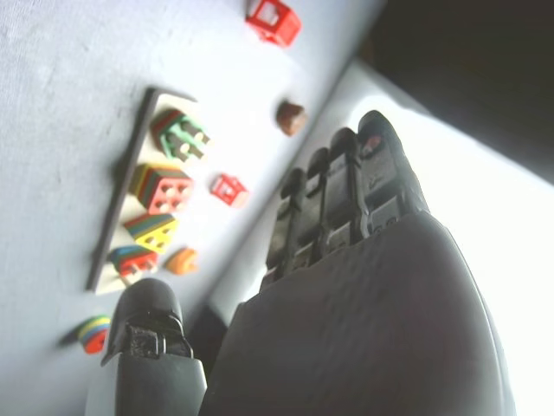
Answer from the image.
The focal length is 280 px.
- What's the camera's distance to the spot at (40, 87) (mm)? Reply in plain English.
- It's roughly 167 mm from the lens.
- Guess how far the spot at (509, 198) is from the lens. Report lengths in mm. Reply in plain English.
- The camera is 399 mm from the spot at (509, 198).
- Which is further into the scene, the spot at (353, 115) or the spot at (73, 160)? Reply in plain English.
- It's the spot at (353, 115).
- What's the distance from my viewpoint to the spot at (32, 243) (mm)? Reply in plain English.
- That's 200 mm.
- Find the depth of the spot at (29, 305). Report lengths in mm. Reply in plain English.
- 224 mm, roughly.
